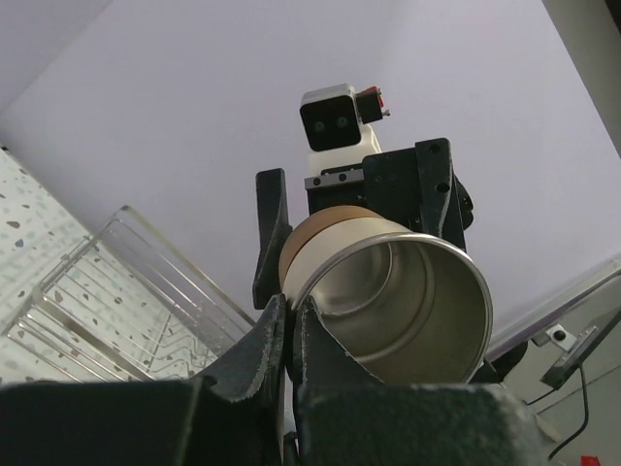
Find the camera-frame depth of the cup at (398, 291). 187 millimeters.
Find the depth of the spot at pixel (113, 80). 714 millimeters.
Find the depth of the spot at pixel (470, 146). 735 millimeters.
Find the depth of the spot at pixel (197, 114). 735 millimeters.
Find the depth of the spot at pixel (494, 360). 865 millimeters.
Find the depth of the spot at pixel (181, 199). 786 millimeters.
